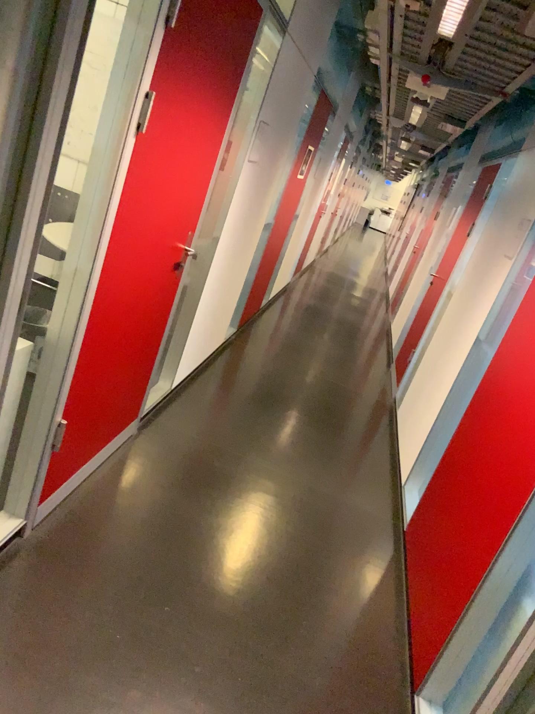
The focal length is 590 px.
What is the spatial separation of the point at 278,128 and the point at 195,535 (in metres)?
2.55

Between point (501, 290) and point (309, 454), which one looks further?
point (309, 454)

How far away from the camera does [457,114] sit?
4.30 meters

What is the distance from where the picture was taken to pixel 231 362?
183 inches

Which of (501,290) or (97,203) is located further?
(501,290)

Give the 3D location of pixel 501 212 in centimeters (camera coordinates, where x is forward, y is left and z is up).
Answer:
(394, -156, 91)

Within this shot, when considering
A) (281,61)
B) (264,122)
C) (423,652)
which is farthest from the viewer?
(264,122)

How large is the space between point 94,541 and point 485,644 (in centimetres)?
142

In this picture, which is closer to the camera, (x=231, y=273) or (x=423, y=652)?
(x=423, y=652)

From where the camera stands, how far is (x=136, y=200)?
202 centimetres

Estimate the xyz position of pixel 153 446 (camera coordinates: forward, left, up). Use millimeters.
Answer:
(3078, 590, -504)

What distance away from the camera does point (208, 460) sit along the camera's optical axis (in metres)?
3.16

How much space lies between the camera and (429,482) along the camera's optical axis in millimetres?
2764

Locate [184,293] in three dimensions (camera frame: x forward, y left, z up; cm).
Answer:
(327, 46, 31)

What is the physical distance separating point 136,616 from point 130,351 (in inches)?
44.0

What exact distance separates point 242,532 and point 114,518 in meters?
0.58

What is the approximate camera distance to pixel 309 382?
188 inches

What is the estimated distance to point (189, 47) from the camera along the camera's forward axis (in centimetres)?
193

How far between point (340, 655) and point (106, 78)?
2.10 metres

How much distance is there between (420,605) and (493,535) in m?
0.54

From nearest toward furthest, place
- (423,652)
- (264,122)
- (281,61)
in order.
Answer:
(423,652)
(281,61)
(264,122)

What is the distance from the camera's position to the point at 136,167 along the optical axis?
1.90 meters

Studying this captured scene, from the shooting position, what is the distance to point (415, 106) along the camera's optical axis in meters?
4.21
